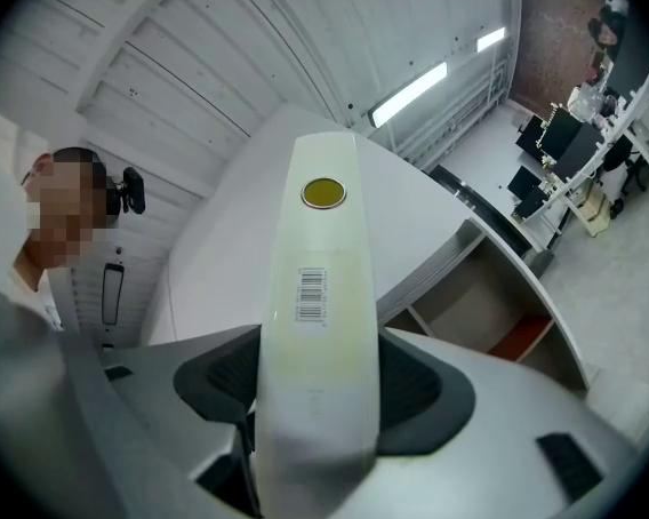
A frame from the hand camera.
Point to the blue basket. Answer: not visible
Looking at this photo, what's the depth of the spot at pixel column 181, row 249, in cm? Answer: 141.6
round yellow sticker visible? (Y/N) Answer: Y
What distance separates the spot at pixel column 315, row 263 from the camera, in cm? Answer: 9.6
